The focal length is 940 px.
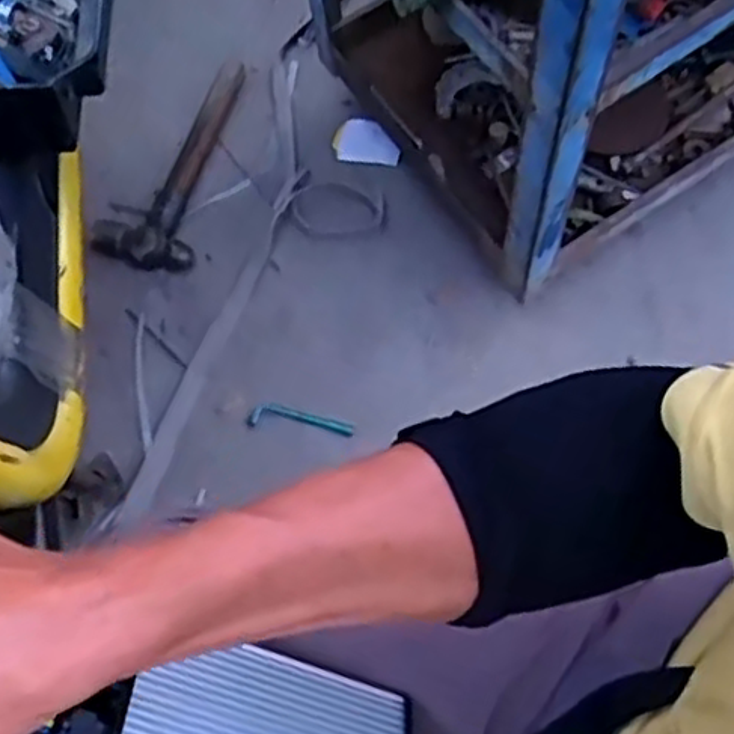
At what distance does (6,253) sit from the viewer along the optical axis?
689 millimetres

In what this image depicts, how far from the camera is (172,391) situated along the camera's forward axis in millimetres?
1022

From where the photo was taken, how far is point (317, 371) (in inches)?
40.31

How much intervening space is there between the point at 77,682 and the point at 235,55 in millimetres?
1014

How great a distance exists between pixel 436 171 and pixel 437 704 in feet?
2.069

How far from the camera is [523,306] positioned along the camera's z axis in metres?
1.021

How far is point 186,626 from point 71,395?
446 millimetres

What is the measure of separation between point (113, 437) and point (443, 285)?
0.392 m

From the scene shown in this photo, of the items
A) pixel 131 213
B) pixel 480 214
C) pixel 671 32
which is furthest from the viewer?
pixel 131 213

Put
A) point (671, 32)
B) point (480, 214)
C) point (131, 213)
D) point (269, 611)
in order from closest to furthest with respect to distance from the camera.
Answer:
point (269, 611) < point (671, 32) < point (480, 214) < point (131, 213)

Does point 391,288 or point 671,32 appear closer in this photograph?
point 671,32

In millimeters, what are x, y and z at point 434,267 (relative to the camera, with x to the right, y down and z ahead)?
(76, -113, 1056)

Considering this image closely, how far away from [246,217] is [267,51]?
244 mm

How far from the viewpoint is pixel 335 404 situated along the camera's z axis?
1010 millimetres

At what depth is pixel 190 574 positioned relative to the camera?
32.3 cm

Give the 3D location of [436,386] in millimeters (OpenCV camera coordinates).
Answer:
(73, 19, 996)

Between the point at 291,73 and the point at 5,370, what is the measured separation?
0.644 meters

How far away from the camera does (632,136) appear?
3.319 ft

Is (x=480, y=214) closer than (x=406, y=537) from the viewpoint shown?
No

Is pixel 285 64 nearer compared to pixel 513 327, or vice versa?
pixel 513 327

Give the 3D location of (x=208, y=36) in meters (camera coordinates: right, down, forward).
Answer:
(-0.201, -0.420, 1.175)

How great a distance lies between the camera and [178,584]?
1.052 feet

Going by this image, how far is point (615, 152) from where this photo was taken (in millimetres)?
1010
